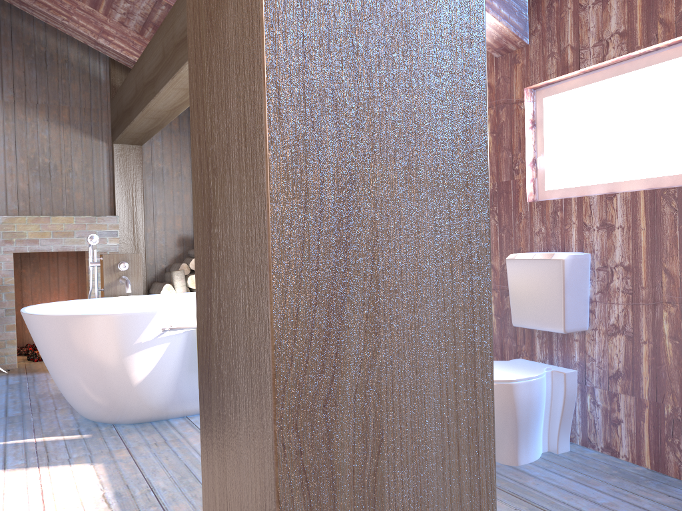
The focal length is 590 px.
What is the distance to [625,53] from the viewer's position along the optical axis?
2.50 m

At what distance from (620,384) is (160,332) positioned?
226 centimetres

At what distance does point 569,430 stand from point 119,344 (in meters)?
2.26

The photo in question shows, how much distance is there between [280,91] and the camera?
1.71ft

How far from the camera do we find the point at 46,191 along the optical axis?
5.32 metres

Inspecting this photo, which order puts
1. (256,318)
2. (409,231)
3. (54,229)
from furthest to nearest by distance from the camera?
(54,229), (409,231), (256,318)

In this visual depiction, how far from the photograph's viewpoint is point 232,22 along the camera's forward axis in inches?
22.9

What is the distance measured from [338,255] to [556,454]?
2496 mm

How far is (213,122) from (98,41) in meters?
4.91

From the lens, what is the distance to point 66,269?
21.2 ft

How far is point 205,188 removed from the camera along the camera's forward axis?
26.9 inches

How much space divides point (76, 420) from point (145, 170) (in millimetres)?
2963

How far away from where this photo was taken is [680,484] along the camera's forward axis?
231 centimetres

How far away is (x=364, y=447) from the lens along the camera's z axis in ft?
1.84

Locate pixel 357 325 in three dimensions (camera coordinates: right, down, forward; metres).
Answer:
(0.02, 0.07, 0.56)

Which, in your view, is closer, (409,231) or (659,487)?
(409,231)

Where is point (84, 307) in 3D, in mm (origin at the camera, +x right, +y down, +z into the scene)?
(-1726, 347, 3971)

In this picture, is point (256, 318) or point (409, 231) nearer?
point (256, 318)

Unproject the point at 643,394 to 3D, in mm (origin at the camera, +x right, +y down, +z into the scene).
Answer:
(1271, 586, 2480)

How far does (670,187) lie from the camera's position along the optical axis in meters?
2.43

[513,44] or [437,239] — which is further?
[513,44]

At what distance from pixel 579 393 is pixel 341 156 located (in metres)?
2.60

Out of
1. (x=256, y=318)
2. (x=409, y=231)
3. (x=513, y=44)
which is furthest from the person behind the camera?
(x=513, y=44)
